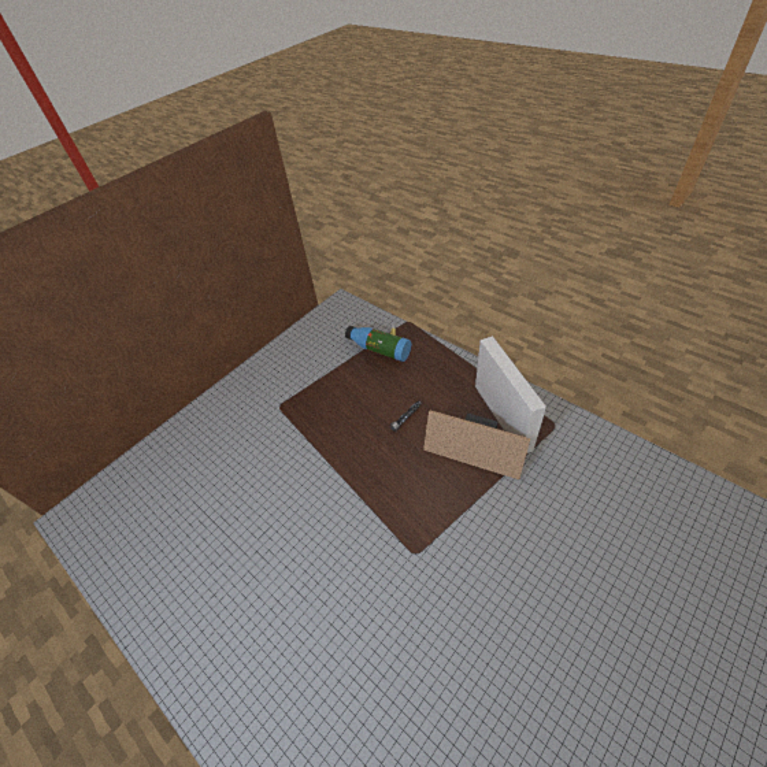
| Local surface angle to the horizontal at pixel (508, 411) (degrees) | 90 |
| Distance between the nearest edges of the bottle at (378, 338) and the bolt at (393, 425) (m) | 0.11 |
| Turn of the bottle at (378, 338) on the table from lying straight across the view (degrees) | 29 |
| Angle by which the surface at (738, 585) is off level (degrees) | 0 |
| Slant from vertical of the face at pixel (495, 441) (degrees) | 21 |
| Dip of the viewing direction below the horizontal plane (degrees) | 49 |
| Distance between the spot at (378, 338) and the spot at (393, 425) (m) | 0.21 |
